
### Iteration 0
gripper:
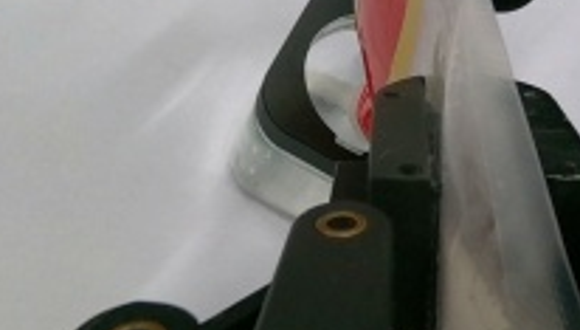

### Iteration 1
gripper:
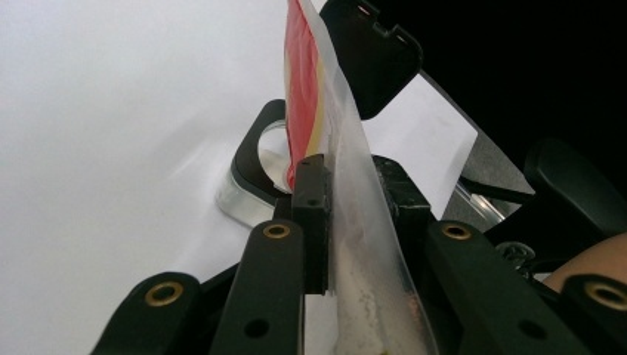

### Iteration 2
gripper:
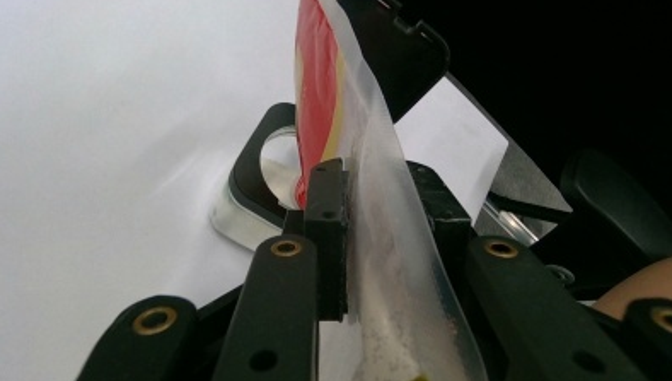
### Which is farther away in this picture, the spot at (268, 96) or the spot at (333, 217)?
the spot at (268, 96)

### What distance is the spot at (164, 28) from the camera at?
about 30 centimetres

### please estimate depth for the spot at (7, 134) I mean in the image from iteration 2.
about 23 centimetres

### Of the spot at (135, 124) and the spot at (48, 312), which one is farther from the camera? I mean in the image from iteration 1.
the spot at (135, 124)

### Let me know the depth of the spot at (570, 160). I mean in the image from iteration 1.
about 36 centimetres

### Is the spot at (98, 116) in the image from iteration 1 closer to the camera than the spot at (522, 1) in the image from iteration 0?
no

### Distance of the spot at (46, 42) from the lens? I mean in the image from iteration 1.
about 26 centimetres

